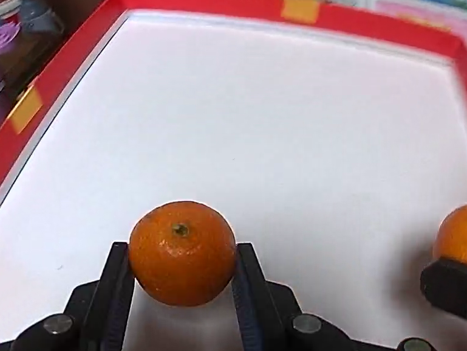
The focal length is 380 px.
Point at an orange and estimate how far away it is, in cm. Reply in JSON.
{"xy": [181, 248], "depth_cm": 10.1}
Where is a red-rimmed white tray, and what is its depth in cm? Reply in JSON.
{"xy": [333, 130], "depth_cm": 18.3}
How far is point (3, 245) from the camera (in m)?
0.156
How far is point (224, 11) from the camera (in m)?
0.247
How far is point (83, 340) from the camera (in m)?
0.072
